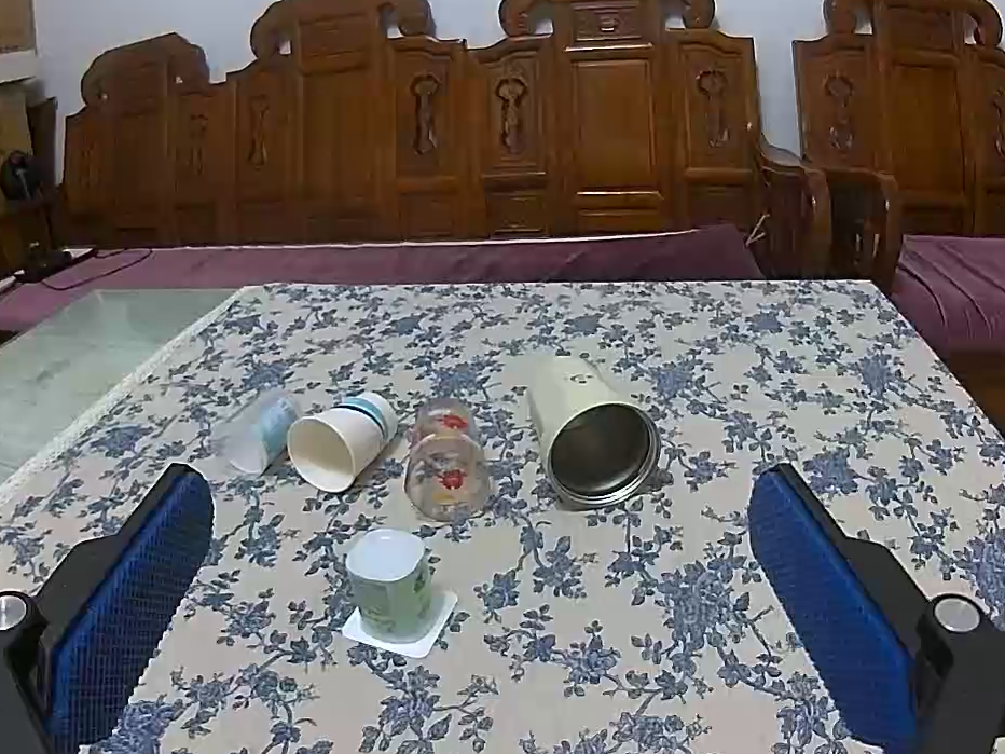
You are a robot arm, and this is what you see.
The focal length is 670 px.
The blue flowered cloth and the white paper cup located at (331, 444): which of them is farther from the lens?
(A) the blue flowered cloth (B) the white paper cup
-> (B)
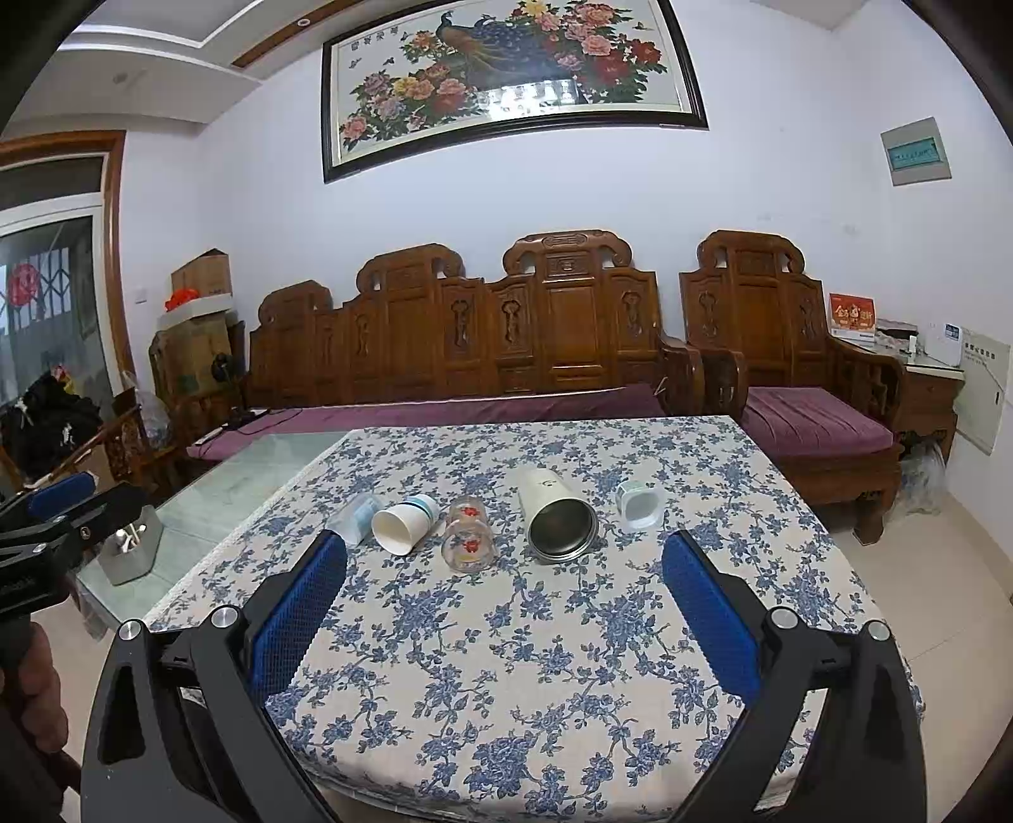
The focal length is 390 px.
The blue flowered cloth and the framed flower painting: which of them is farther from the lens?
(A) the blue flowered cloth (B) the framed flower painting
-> (B)
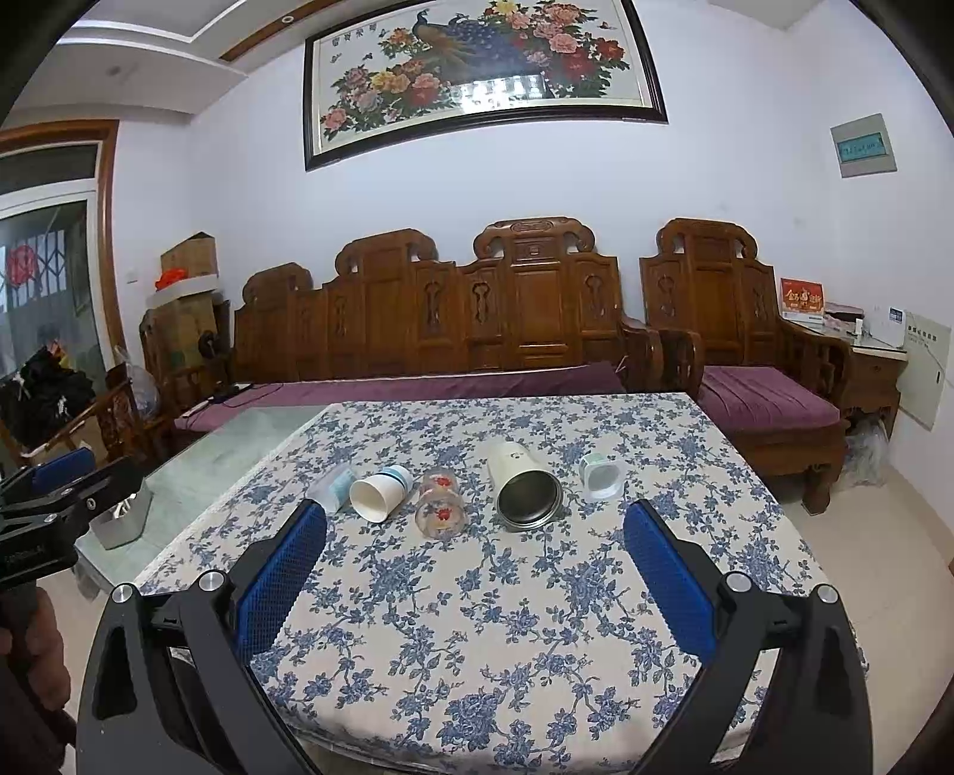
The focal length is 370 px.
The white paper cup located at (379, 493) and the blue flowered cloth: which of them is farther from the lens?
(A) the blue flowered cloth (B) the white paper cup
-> (B)
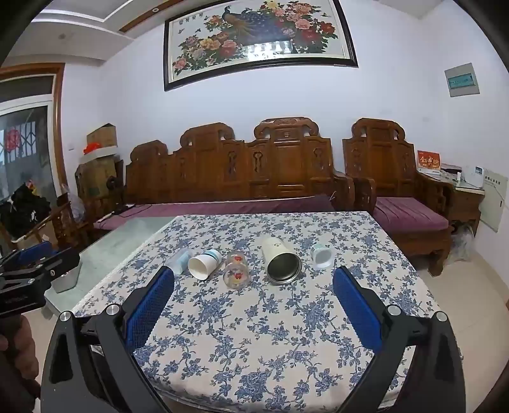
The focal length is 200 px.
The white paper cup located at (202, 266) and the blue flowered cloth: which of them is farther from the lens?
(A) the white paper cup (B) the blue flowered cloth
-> (A)
